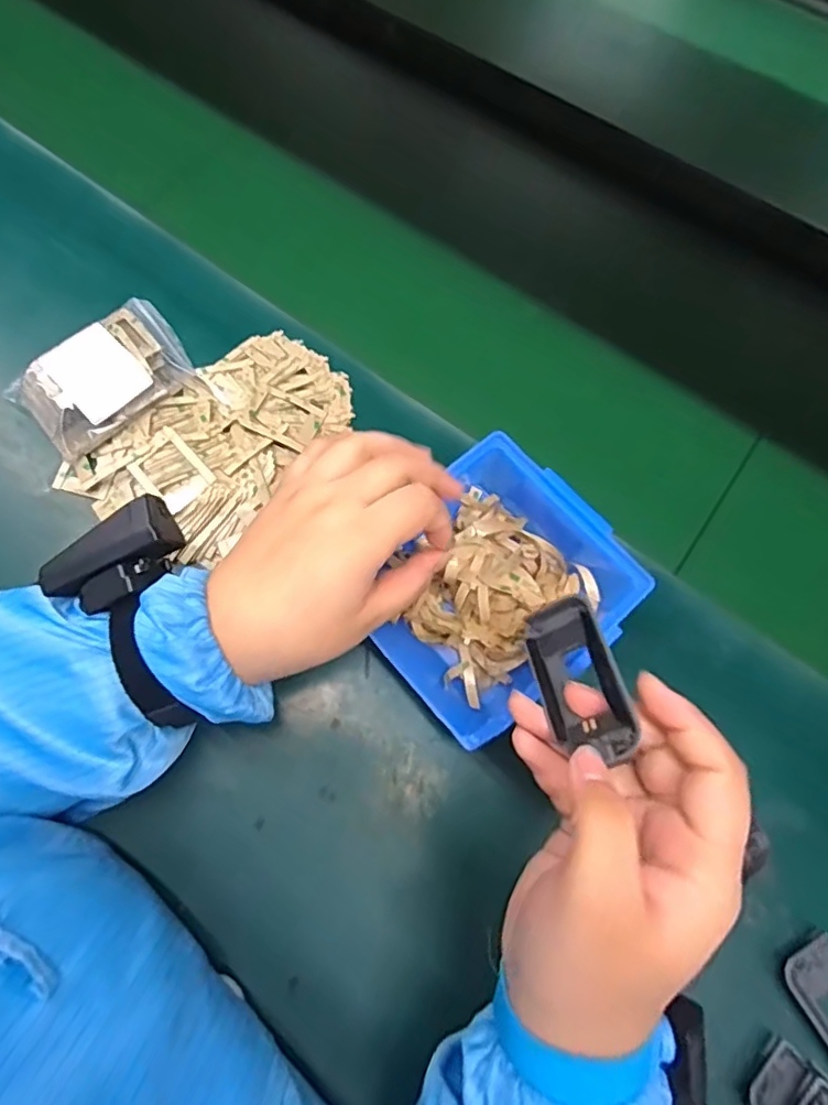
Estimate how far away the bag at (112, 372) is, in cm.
44.2
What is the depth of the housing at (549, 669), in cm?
28.7
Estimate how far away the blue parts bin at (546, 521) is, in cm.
37.0
